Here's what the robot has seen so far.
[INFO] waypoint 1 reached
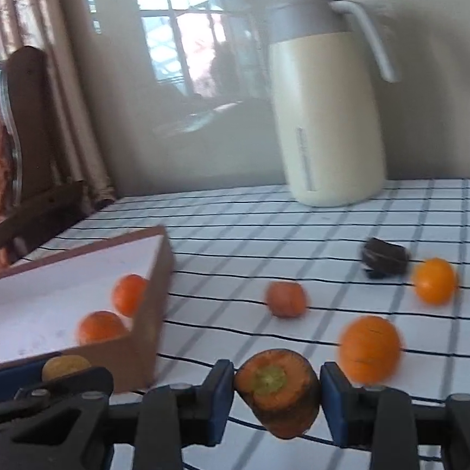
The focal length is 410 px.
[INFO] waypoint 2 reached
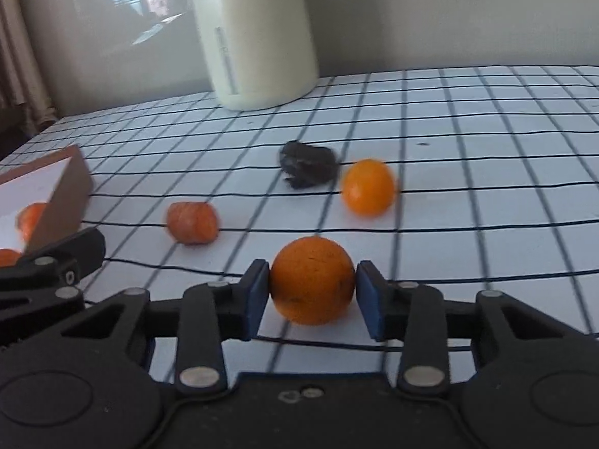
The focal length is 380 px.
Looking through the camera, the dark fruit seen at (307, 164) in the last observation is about 0.26 metres away.
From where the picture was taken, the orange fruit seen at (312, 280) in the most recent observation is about 0.13 metres away.
